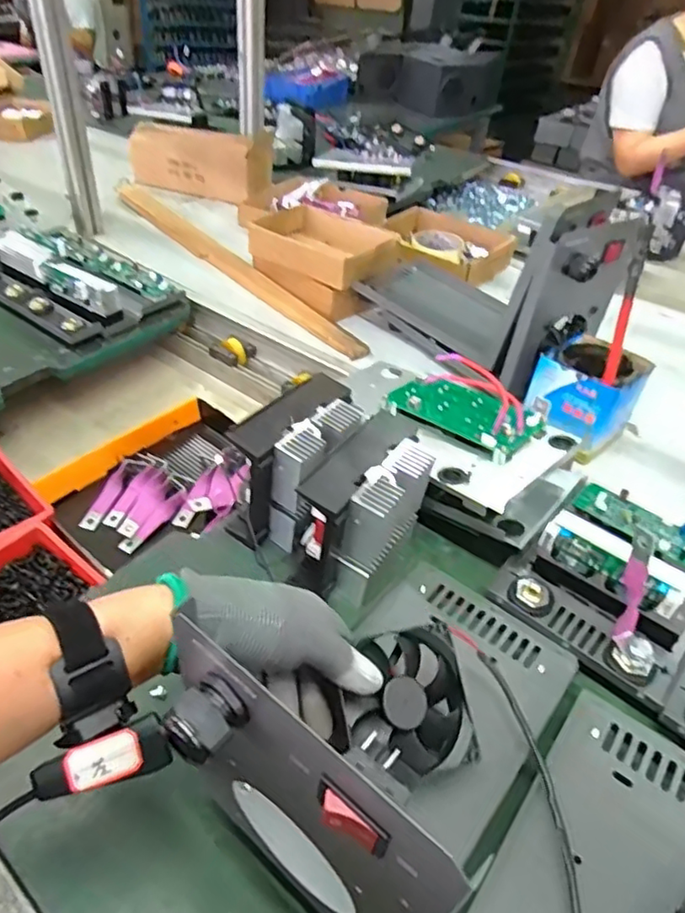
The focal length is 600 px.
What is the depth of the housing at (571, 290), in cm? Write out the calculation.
Opposite edges: (641, 215), (492, 370)
Physical span ≈ 26.2 cm
Span in pixels = √((641 - 492)² + (370 - 215)²) = 215 px
Distance = focal length · physical span / span in pixels = 600 · 26.2 / 215 = 73.1 cm
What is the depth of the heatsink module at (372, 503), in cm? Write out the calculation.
Opposite edges: (413, 422), (296, 583)
Physical span ≈ 17.7 cm
Span in pixels = √((413 - 296)² + (583 - 422)²) = 199 px
Distance = focal length · physical span / span in pixels = 600 · 17.7 / 199 = 53.4 cm
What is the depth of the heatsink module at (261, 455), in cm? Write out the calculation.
Opposite edges: (323, 374), (228, 528)
Physical span ≈ 17.2 cm
Span in pixels = √((323 - 228)² + (528 - 374)²) = 181 px
Distance = focal length · physical span / span in pixels = 600 · 17.2 / 181 = 57.0 cm
